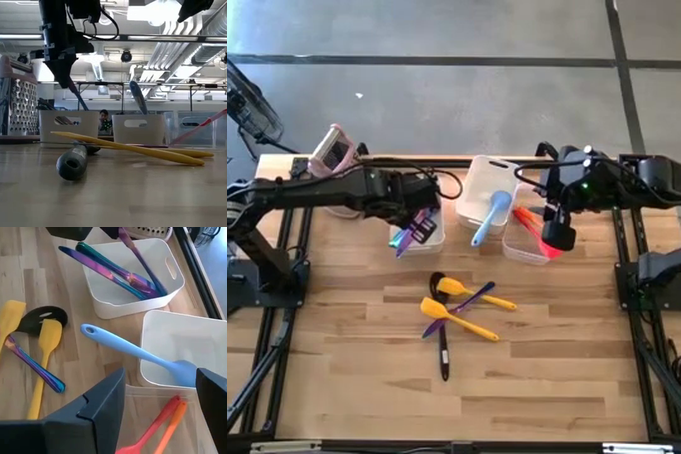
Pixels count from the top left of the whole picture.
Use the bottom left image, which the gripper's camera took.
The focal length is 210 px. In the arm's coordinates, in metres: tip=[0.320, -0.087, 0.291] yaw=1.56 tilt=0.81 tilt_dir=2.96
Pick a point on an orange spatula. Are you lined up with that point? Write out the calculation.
Orange spatula: pixel (173, 425)
Where the gripper would land, going straight down: (121, 417)
Offset right in the image: about 0.087 m
Offset up in the image: about -0.014 m
Image right, in the arm's axes = (cos(yaw), sin(yaw)) = (cos(1.56), sin(1.56)) = (0.011, 1.000)
Image up, in the arm's axes = (-sin(yaw), cos(yaw)) = (-1.000, 0.011)
Move = offset right * image right + offset up * image up = 0.087 * (0.011, 1.000) + (-0.014) * (-1.000, 0.011) = (0.015, 0.087) m
Goal = tip + move = (0.320, -0.087) + (0.015, 0.087) = (0.335, 0.000) m
Distance to move = sqrt(0.015^2 + 0.087^2) = 0.088 m
Lined up (within 0.02 m)? 0.088 >= 0.02, so no
